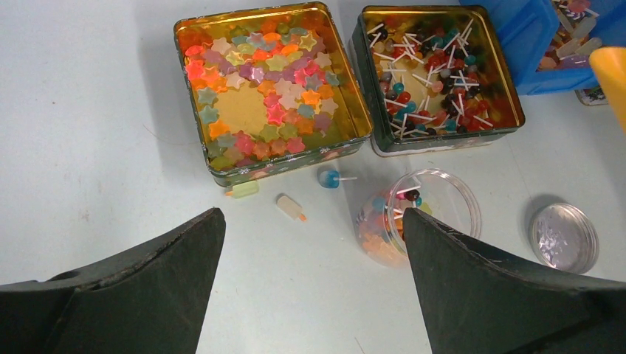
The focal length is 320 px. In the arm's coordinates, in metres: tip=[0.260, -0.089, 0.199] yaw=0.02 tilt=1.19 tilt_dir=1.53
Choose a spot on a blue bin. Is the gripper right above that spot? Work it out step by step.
Blue bin: at (525, 20)
Spot straight below the gripper: (283, 248)
Gap right in the picture ≈ 0.258 m
Gap up in the picture ≈ 0.246 m
Picture right, in the arm's axes = (cos(yaw), sin(yaw)) = (cos(0.02), sin(0.02)) = (1.000, 0.020)
Picture up, in the arm's axes = (-sin(yaw), cos(yaw)) = (-0.020, 1.000)
Move = gap right × picture right + gap up × picture up = 0.258 × (1.000, 0.020) + 0.246 × (-0.020, 1.000) = (0.253, 0.251) m
Target = tip + move = (0.260, -0.089) + (0.253, 0.251) = (0.513, 0.162) m
Distance to move = √(0.253² + 0.251²) = 0.356 m
Lined up (within 0.02 m)? 0.356 ≥ 0.02, so no
